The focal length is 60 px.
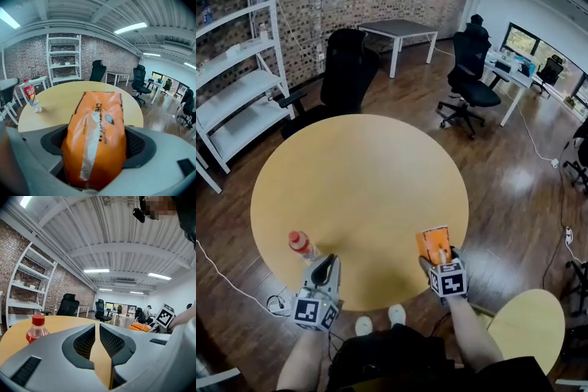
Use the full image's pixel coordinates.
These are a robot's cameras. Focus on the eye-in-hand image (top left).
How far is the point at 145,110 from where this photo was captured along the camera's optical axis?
1379 mm

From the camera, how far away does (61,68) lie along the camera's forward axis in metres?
1.783

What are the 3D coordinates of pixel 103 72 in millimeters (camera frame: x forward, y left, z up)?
(1066, -118, 496)

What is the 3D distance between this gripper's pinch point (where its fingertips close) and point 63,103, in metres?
0.352

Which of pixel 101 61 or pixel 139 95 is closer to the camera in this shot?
pixel 101 61

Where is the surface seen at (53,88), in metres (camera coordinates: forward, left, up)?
(0.607, 0.566, 0.121)

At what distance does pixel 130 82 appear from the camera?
4.059 m

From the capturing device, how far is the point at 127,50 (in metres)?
2.958

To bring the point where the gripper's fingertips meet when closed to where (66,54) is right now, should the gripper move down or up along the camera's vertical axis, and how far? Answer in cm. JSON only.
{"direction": "up", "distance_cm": 157.6}

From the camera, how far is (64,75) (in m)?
1.986

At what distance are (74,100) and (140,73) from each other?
80.71 inches

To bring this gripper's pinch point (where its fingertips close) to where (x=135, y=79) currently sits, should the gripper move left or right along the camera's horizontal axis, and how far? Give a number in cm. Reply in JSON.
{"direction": "right", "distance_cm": 115.7}

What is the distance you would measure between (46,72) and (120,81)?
4248 millimetres

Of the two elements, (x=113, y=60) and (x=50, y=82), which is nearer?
(x=50, y=82)

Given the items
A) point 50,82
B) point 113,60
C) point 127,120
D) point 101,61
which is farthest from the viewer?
point 113,60

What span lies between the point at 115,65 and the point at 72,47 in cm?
247.8

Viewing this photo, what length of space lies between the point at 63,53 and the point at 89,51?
1169 millimetres

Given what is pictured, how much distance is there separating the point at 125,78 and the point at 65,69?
402.1 cm

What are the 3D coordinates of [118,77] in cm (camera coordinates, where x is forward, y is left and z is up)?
(357.7, -138.4, 137.0)

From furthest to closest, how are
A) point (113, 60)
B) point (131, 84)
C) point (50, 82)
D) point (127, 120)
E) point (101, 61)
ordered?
point (131, 84) → point (113, 60) → point (50, 82) → point (101, 61) → point (127, 120)

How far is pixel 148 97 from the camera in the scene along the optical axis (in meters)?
2.130

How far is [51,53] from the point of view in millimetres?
1054

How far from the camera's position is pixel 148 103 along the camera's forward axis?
5.612 ft

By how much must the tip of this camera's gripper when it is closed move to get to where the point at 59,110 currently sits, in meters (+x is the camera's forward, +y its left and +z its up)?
(0.205, 0.226, -0.028)

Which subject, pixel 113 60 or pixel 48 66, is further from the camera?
pixel 113 60

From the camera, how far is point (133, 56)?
3453 mm

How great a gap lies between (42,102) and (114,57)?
3609mm
